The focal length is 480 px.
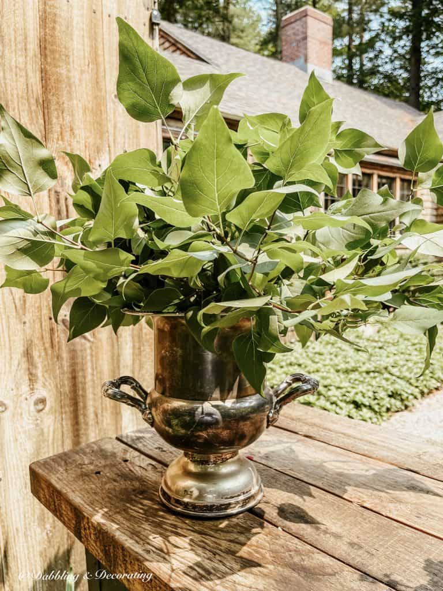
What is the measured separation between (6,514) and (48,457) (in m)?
0.28

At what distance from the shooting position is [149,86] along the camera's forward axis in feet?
1.96

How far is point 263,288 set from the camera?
656 millimetres

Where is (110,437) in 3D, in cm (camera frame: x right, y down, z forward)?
(-31, 40, 137)

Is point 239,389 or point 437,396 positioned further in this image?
point 437,396

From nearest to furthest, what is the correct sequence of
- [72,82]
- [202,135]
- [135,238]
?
1. [202,135]
2. [135,238]
3. [72,82]

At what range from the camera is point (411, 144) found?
67 cm

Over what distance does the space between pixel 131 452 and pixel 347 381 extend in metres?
3.42

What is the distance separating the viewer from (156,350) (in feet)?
2.80

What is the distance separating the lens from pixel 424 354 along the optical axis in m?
5.14

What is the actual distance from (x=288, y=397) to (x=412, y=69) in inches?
755

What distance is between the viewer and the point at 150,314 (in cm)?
73

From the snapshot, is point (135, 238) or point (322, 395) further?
point (322, 395)

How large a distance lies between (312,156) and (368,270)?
0.90 feet

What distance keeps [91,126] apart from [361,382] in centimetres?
358

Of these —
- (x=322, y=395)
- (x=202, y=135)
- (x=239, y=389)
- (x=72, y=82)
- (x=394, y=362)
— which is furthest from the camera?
(x=394, y=362)

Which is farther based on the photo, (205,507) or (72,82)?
(72,82)

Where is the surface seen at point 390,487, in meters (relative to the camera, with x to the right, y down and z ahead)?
(0.33, 0.38, 0.95)

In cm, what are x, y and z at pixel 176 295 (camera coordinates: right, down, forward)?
(-6, 0, 69)

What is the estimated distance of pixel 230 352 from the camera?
78 cm

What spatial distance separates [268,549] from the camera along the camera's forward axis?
0.75m

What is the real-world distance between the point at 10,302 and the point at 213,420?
2.38 ft

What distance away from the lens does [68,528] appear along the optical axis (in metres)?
0.92
